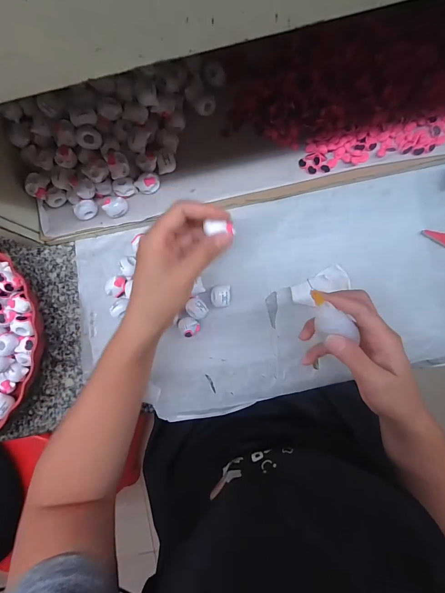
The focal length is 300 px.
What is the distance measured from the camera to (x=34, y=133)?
1.060ft

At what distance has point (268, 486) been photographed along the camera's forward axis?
30.3 cm

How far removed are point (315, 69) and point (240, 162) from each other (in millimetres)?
125

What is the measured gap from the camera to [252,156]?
34.9cm

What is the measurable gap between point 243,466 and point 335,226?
0.944 ft

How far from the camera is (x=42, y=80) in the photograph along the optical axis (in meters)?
0.143

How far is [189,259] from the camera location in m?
0.241

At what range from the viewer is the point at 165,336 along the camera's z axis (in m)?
0.344

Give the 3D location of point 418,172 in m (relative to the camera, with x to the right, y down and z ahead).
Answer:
(0.223, -0.142, 0.342)

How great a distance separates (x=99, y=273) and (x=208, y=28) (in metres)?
0.287

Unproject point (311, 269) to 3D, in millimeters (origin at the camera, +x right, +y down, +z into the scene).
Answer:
(100, -30, 338)

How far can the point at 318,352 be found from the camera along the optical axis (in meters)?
0.281

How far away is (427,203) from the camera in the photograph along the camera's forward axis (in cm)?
34.1

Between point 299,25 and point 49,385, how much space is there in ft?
1.334

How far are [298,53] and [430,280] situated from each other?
291mm

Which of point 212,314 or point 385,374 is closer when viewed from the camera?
point 385,374

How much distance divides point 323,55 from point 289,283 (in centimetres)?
25.4

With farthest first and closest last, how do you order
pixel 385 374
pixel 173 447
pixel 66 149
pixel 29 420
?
pixel 173 447 → pixel 29 420 → pixel 66 149 → pixel 385 374

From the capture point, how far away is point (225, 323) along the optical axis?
345mm

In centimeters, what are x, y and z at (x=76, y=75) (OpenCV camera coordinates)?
(-7.1, -10.7, 14.5)

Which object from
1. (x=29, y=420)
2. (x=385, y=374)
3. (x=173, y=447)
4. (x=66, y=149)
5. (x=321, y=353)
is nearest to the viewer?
(x=385, y=374)

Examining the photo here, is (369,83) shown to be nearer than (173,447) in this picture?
Yes

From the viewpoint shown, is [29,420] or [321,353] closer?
[321,353]
